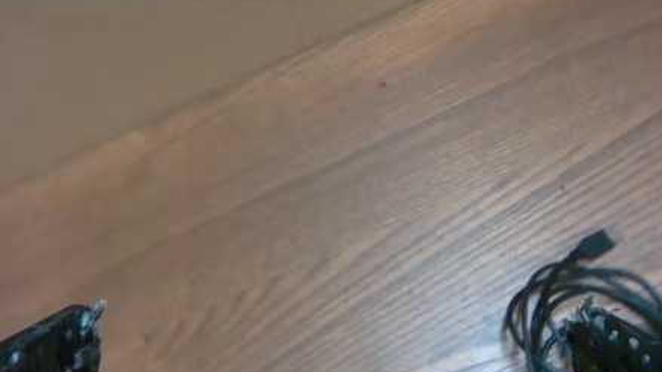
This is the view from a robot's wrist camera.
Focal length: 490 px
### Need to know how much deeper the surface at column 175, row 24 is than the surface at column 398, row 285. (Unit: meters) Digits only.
0.077

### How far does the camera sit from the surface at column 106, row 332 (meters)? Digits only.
0.472

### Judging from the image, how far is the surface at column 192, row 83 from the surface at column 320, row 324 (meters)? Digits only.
0.319

